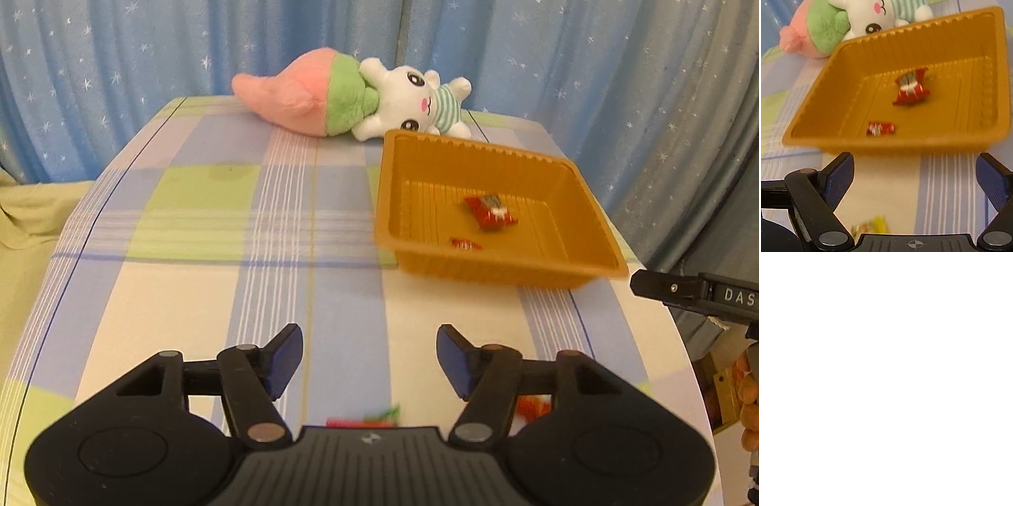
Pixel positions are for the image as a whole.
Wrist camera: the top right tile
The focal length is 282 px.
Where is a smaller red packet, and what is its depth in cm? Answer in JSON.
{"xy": [881, 128], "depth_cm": 35.4}
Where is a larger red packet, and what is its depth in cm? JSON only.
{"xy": [911, 90], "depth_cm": 36.3}
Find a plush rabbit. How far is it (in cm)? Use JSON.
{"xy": [875, 8], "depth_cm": 49.8}
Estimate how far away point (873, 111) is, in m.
0.408
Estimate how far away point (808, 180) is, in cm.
9.0
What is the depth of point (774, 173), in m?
0.394
